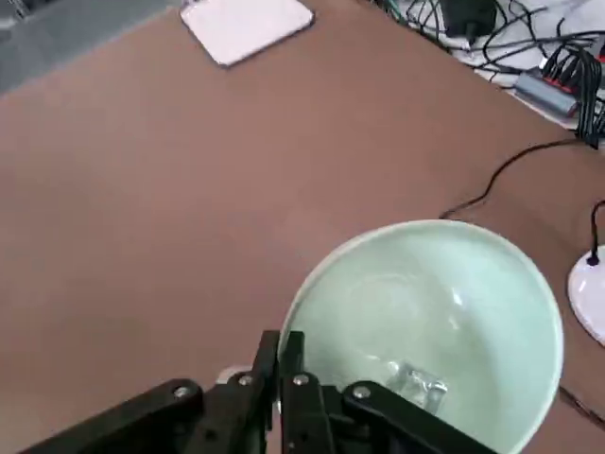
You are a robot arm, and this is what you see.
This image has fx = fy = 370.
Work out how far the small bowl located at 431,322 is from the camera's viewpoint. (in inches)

7.3 in

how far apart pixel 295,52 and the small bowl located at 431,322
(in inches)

27.4 in

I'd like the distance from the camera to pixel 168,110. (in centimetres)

72.5 cm

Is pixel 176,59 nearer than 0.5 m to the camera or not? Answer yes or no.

no

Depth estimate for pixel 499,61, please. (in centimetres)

62.2 cm

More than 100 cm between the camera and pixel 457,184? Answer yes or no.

no

